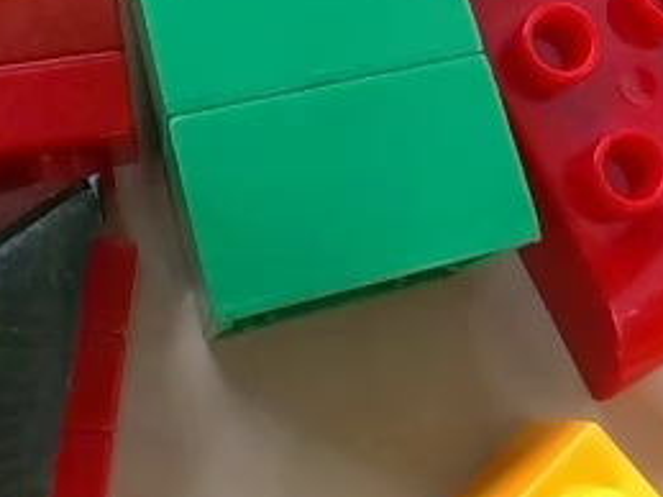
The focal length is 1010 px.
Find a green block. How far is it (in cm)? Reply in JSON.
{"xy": [349, 188], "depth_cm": 9.0}
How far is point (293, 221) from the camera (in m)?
0.088
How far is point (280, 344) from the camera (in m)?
0.111
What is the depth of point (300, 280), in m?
0.087
